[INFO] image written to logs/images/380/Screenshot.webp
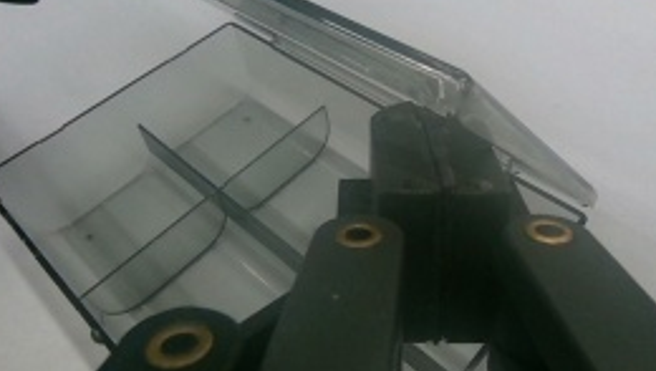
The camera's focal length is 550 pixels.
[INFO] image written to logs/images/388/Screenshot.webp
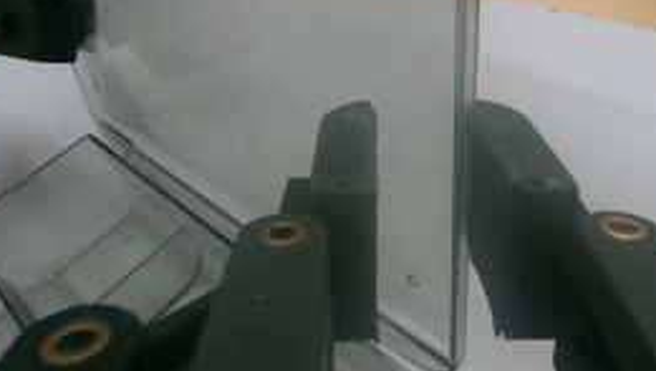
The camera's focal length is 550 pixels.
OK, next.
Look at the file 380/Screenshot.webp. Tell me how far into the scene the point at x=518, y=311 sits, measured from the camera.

It's about 73 mm away.

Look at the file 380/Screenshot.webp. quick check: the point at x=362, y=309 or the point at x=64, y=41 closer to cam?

Looks like the point at x=362, y=309.

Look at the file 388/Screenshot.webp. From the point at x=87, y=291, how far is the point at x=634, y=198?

My estimate is 217 mm.

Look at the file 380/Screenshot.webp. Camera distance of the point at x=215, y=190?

Depth: 220 mm.

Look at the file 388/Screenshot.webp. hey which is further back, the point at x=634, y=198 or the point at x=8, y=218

the point at x=8, y=218

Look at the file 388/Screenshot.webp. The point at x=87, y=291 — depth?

It's about 235 mm away.

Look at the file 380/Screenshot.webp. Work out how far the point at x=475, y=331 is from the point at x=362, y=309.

Estimated: 29 mm.

